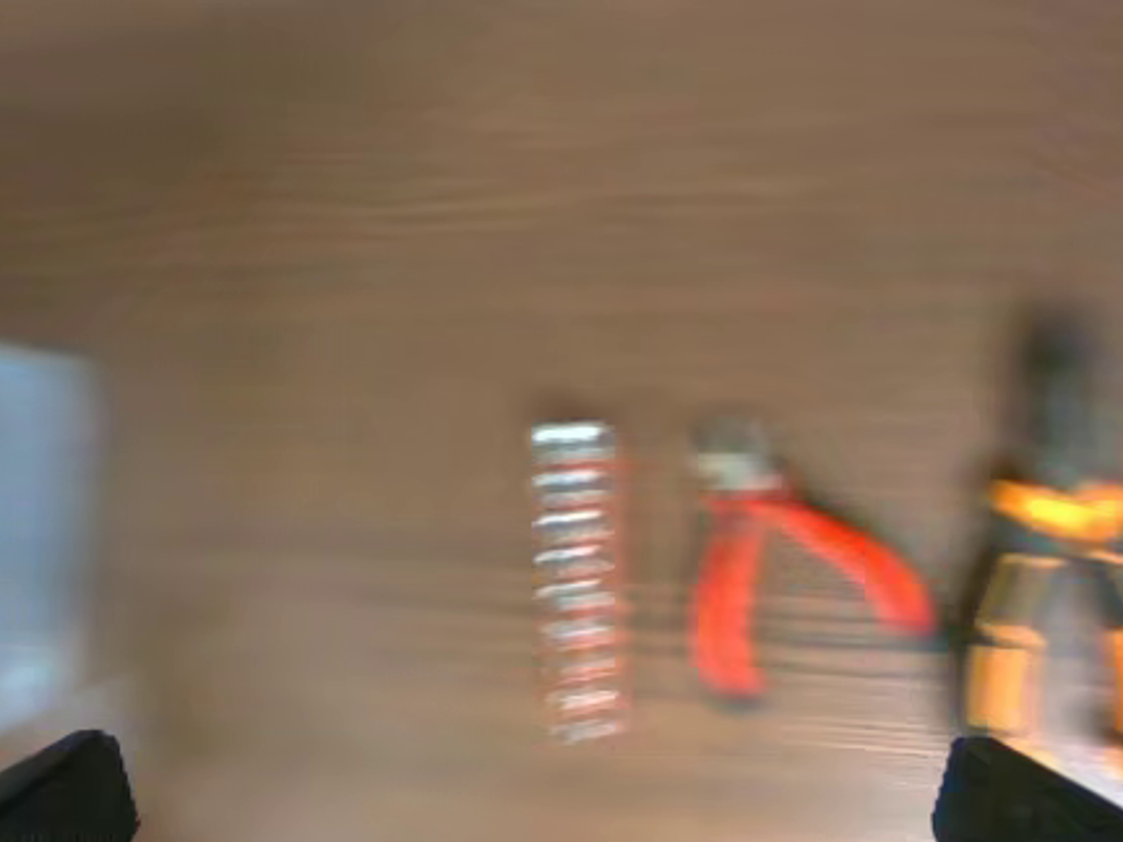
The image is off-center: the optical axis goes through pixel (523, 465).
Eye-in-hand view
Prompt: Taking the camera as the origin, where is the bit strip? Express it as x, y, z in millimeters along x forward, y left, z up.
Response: 330, -22, -44

